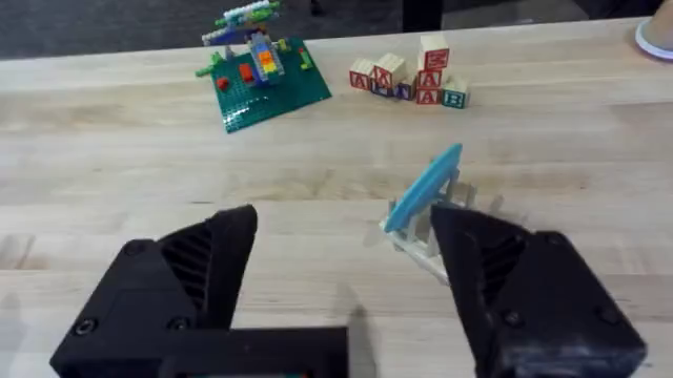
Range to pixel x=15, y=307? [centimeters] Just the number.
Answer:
44.3
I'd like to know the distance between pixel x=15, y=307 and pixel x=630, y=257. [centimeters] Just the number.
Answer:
67.3
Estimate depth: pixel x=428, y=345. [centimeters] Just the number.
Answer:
36.7
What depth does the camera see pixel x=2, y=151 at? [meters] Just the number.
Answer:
0.587
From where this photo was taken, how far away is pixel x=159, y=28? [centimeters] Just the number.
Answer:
229.1
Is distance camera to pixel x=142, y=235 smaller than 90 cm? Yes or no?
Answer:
Yes
